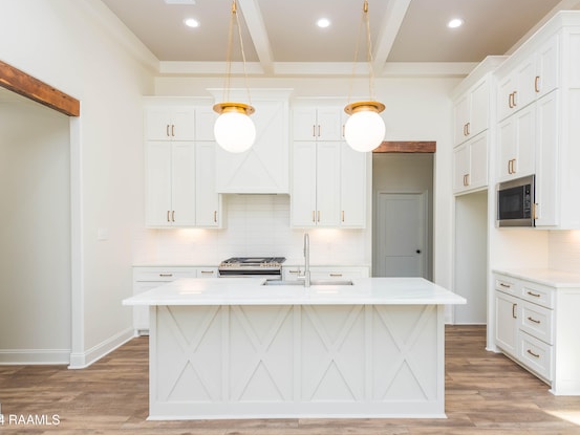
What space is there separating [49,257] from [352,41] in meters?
3.93

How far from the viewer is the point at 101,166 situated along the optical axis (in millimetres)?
3754

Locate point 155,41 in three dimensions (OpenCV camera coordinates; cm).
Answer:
(-157, -206, 427)

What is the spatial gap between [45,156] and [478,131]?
4485 mm

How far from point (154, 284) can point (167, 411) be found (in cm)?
208

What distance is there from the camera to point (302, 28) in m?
3.86

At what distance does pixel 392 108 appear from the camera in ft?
15.9

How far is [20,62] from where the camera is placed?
109 inches

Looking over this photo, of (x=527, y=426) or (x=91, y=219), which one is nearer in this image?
(x=527, y=426)

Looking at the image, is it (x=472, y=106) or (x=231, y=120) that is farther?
(x=472, y=106)

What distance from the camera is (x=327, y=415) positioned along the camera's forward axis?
2491 mm

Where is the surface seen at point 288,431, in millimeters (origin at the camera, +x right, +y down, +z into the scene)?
(-5, 1383, 2336)

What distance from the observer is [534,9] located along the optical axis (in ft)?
11.3

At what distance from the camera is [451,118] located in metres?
4.81

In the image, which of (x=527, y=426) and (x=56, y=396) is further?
(x=56, y=396)

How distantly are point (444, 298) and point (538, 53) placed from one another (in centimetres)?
234

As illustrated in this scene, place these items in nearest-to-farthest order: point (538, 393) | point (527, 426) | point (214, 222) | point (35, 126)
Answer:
point (527, 426)
point (538, 393)
point (35, 126)
point (214, 222)

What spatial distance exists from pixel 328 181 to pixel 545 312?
258 centimetres

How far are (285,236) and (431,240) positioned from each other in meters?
3.04

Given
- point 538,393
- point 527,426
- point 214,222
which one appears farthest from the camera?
point 214,222

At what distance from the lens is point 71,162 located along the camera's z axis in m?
3.44

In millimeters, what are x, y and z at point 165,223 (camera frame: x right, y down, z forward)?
(-1572, 79, 4612)

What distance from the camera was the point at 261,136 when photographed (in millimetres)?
4386
